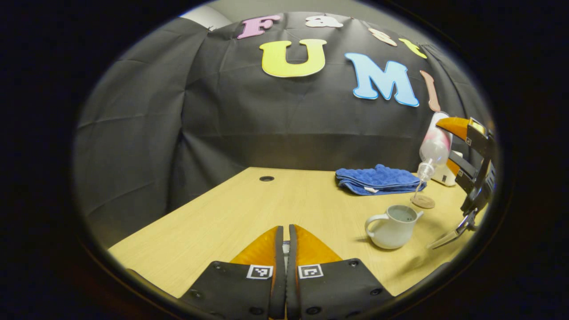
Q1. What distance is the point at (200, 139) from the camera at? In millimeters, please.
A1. 675 mm

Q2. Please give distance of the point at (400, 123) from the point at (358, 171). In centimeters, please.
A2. 38.0 cm

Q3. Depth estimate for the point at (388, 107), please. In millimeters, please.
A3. 499 mm

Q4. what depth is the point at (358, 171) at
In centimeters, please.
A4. 49.6 cm

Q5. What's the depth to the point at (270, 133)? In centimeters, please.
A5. 62.9 cm

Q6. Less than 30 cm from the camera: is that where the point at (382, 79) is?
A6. No

